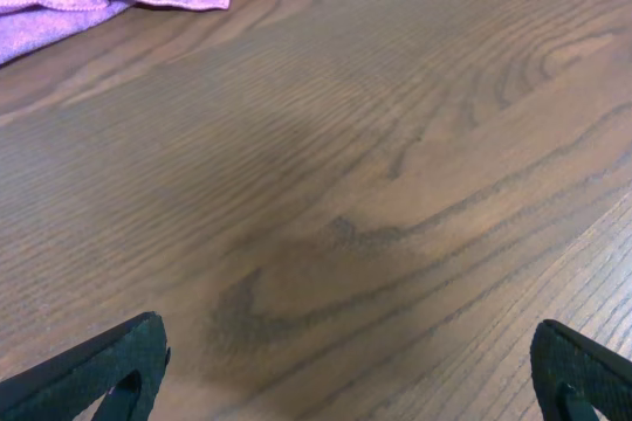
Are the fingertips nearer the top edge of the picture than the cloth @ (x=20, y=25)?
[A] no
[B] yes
A
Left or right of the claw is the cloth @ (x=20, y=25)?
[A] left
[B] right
A
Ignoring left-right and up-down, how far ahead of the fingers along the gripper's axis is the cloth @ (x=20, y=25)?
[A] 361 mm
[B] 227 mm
B
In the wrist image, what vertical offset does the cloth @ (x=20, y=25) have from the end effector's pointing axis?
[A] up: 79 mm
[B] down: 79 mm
A
